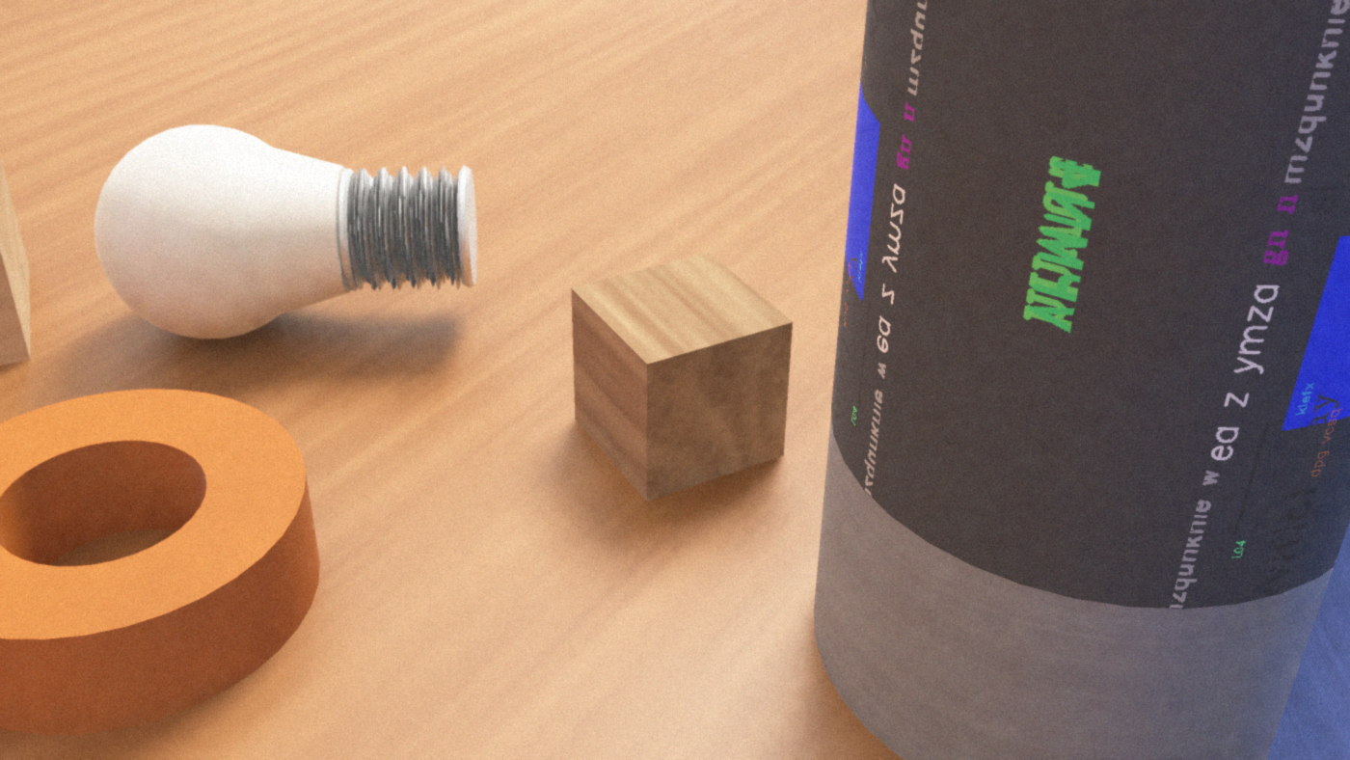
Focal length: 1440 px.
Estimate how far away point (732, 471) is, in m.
0.265
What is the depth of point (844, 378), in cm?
19.8
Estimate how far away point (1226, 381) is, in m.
0.159
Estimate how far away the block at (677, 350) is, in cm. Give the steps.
Actual size ~ 4.1 cm
Opposite edges: (656, 265), (711, 478)
Apparent size = sqrt((711 - 656)**2 + (478 - 265)**2) = 220 px
Depth = focal length * actual size / apparent size = 1440 * 4.1 / 220 = 26.8 cm
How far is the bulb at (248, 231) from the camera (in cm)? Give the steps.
Actual size ~ 7.3 cm
Opposite edges: (94, 231), (475, 231)
Apparent size = 475 - 94 = 381 px
Depth = focal length * actual size / apparent size = 1440 * 7.3 / 381 = 27.6 cm
